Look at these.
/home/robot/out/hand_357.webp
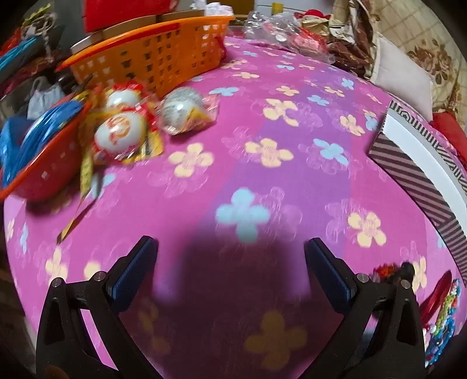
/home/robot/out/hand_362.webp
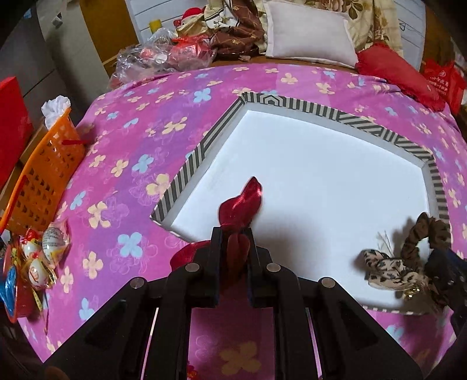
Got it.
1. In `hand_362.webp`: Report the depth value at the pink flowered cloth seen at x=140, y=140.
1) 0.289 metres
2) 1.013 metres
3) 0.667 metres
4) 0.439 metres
1
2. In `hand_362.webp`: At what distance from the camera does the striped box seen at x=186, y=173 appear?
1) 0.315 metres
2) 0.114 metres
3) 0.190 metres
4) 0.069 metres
3
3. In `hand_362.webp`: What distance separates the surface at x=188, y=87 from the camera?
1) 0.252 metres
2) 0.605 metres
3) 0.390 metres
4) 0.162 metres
3
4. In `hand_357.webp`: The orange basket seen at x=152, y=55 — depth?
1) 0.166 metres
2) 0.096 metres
1
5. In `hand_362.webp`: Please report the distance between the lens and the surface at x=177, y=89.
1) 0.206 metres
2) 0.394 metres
2
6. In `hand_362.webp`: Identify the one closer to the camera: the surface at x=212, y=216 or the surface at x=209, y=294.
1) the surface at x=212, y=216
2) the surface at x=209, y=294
2
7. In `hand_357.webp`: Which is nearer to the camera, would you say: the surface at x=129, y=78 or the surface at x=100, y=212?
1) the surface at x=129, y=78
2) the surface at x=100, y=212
2
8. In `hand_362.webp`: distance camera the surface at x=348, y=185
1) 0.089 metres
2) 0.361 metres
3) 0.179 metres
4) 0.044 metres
3
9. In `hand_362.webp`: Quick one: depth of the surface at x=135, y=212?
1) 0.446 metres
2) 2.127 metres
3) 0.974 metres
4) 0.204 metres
4
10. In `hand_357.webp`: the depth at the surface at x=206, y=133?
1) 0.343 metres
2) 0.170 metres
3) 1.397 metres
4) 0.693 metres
2
